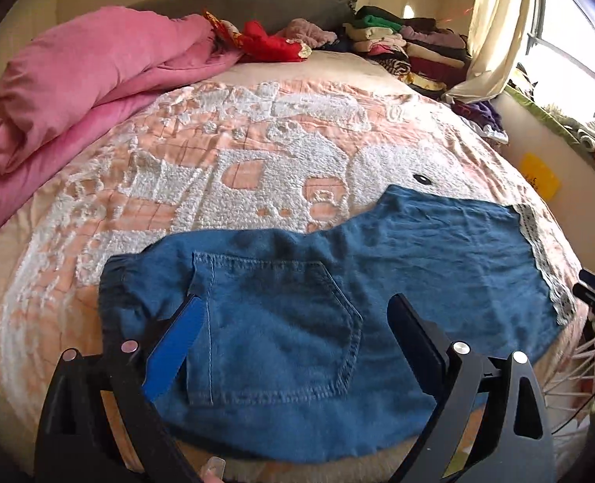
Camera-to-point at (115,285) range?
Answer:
~115 mm
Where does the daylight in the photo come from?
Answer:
It comes from the window at the upper right.
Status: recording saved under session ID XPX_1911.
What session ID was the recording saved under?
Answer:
XPX_1911
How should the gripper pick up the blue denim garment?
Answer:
Pinch a fold or edge gently
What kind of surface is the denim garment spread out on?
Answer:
It is lying on a bed with a patterned peach and white cover.
